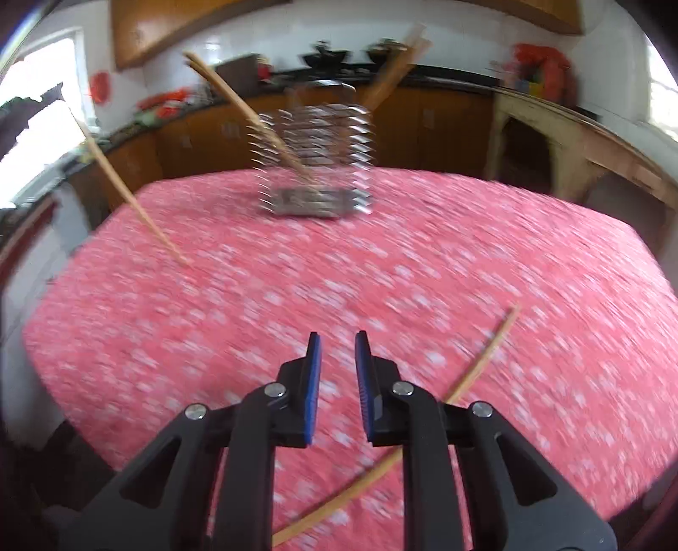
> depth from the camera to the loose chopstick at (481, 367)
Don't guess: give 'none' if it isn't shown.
I'd say 6.4 in.
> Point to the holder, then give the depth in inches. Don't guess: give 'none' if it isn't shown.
(314, 153), 11.1 in
